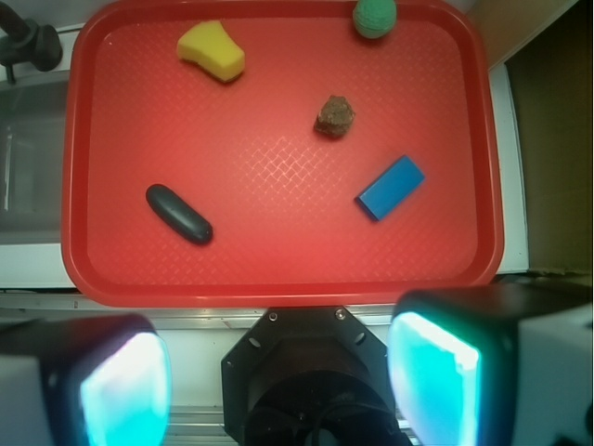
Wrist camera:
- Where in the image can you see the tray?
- [278, 269]
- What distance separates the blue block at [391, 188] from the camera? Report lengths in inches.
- 10.8 inches.
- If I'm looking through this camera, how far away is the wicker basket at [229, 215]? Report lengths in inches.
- I don't see a wicker basket.
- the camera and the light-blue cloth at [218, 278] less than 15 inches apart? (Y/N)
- I can't spot any light-blue cloth.
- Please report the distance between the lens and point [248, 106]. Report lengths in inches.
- Approximately 11.3 inches.
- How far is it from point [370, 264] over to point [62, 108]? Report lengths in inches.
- It comes to 13.2 inches.
